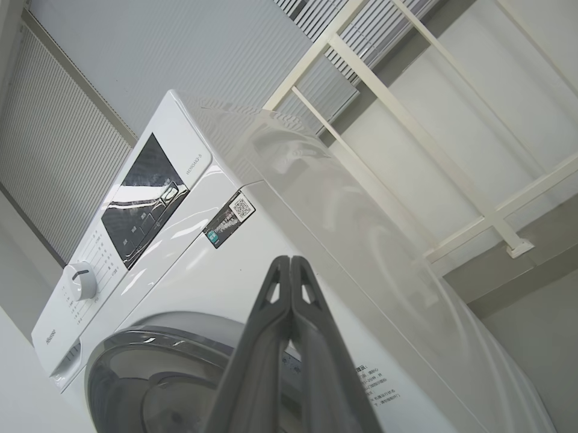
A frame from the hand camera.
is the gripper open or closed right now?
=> closed
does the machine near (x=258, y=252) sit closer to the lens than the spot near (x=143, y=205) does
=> yes
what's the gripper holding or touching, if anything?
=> It doesn't appear to be holding anything.
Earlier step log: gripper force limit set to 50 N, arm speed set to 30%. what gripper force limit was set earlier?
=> 50 N
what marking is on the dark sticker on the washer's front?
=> a QR code
